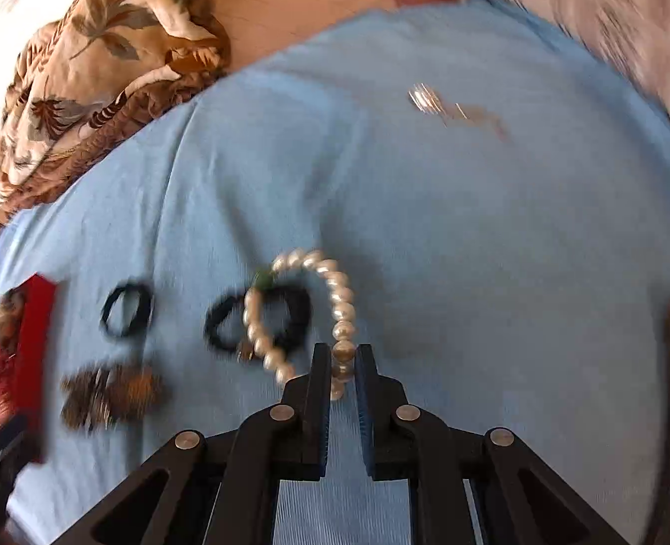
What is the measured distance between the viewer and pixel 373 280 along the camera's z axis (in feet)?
0.50

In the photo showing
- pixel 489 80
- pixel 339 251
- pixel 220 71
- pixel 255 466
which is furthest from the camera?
pixel 220 71

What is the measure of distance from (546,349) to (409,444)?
0.09 metres

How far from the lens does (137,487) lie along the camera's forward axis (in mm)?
43

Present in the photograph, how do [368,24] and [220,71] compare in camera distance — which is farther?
[220,71]

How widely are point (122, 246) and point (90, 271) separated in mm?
61

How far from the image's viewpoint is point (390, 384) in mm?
89

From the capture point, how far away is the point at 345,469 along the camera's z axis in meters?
0.12

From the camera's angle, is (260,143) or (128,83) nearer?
(260,143)

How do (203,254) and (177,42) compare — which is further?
(177,42)

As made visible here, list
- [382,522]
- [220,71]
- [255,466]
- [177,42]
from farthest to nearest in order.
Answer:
[220,71], [177,42], [382,522], [255,466]

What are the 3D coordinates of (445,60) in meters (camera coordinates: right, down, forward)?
(0.099, -0.191, 0.214)

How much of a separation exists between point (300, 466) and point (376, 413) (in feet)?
0.08

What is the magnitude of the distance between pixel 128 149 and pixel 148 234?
0.23 meters

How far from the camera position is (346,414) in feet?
0.42

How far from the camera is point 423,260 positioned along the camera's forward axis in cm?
14.9

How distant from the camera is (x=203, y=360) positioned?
165 mm

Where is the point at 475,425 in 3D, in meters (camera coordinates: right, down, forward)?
(0.060, 0.066, 0.109)

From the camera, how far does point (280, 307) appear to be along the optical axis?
162 mm

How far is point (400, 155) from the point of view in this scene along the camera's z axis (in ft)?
0.59

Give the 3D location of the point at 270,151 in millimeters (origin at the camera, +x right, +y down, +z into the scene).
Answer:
(-50, -93, 220)

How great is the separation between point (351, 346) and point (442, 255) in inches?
2.59

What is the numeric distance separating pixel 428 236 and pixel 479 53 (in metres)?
0.21
